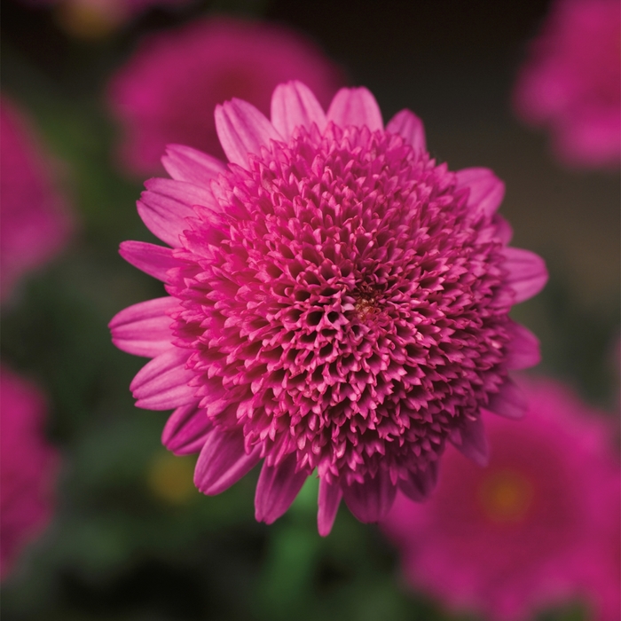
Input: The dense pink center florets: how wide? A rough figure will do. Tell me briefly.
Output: 4 centimeters wide.
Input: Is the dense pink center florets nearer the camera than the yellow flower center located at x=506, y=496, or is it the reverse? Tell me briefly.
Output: the dense pink center florets
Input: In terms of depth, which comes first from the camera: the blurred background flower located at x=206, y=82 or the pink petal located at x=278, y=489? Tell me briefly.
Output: The pink petal is closer to the camera.
